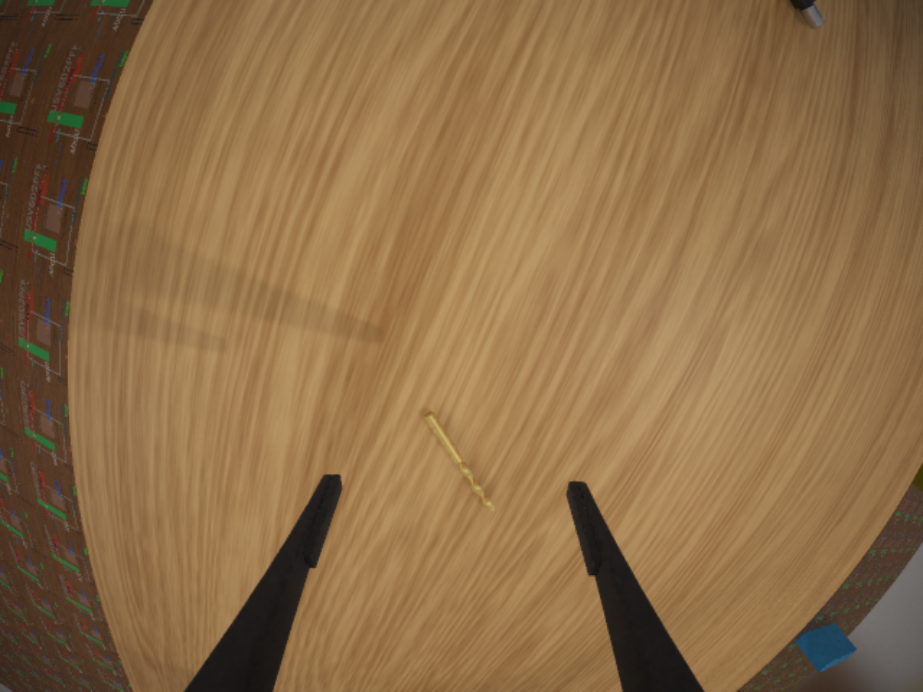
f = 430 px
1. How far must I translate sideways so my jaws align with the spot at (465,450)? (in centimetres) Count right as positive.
0.3
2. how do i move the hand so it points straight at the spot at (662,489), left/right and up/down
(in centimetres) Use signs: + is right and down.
(11.0, 7.1)
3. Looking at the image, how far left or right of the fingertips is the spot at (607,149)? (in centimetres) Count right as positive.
5.8
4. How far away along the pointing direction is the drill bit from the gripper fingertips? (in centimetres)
5.7
